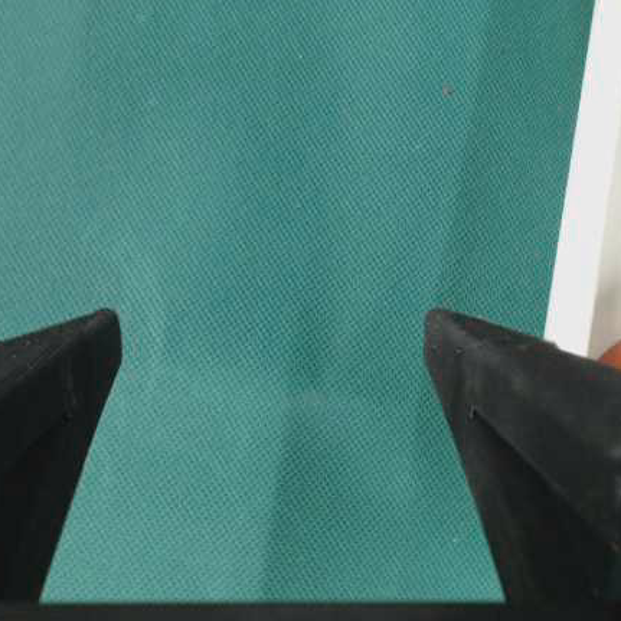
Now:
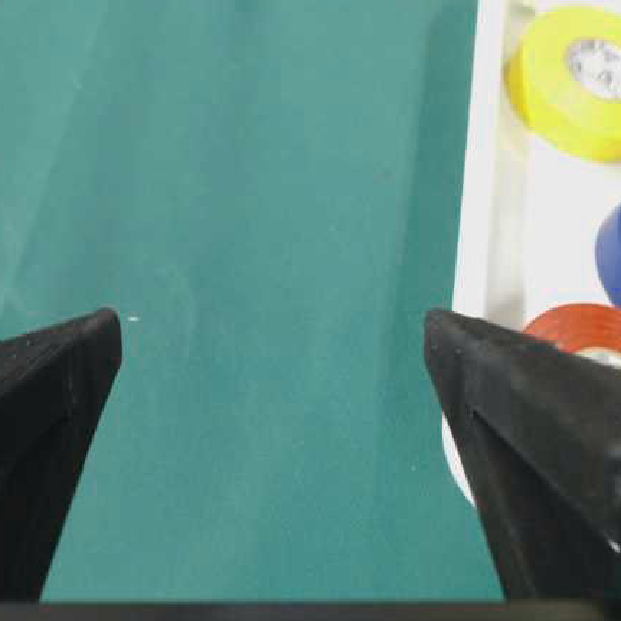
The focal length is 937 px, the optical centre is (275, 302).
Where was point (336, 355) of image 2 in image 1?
[363, 380]
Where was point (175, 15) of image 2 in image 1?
out of view
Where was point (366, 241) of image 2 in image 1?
[414, 199]
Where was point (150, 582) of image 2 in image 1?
out of view
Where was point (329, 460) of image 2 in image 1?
[346, 536]
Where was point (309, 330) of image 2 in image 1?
[326, 343]
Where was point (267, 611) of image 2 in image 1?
on the gripper
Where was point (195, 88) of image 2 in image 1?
out of view
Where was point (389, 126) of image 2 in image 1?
[458, 3]
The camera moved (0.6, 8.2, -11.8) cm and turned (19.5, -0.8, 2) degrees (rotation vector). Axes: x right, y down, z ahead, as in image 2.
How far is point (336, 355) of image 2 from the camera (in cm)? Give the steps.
Same point in image 1: (363, 380)
Lens distortion: small
Corrected for the turn = (363, 380) rotated by (-19.5, 0.8, -2) degrees = (394, 721)
Disparity in y = 721 - 355 = 366 px
Pixels from centre = 721 - 302 = 419 px
Depth = (focal length · move down - pixels from centre · move ahead) / disparity = (937 · 8.2 - 419 · (-11.8)) / 366 = (7683.4 - (-4944.2)) / 366 = 12627.6 / 366 = 34.5 cm
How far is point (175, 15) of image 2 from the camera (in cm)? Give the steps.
Same point in image 1: out of view, so can't triangulate
Estimated depth ≈ 40.8 cm
